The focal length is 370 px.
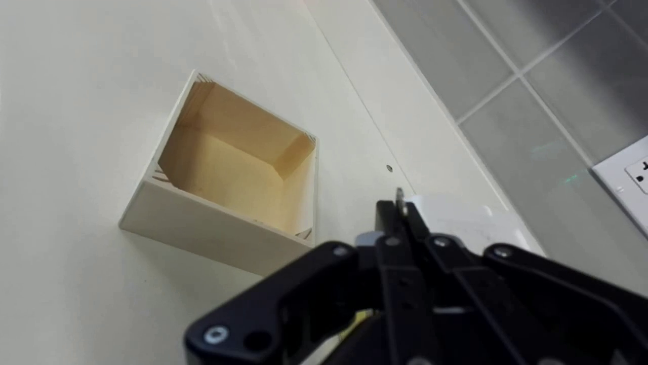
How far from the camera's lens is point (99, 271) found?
0.242 m

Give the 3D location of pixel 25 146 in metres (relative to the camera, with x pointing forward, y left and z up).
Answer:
(0.256, 0.207, 0.026)

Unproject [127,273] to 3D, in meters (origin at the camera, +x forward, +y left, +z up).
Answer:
(0.251, 0.135, -0.060)

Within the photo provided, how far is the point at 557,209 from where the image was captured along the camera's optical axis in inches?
17.73

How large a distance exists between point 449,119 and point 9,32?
1.602ft

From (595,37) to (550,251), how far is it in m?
0.253

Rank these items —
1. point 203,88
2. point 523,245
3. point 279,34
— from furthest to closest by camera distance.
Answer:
point 279,34, point 523,245, point 203,88

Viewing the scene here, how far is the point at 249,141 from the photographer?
0.371m

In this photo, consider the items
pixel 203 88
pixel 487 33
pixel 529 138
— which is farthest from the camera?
pixel 487 33

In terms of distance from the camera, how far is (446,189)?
0.528m

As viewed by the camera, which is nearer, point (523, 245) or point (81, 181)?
point (81, 181)

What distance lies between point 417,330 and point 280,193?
1.014 feet

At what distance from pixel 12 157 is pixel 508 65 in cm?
52.2

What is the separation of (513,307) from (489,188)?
43.5cm

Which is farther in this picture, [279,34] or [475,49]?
[279,34]

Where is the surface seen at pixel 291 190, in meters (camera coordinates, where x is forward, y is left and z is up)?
(0.364, 0.035, -0.007)

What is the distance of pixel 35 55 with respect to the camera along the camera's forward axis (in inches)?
11.75

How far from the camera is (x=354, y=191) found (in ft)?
1.532

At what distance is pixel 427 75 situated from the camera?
22.16 inches

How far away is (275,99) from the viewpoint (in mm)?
470

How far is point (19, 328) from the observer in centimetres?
20.3

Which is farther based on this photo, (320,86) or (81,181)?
(320,86)
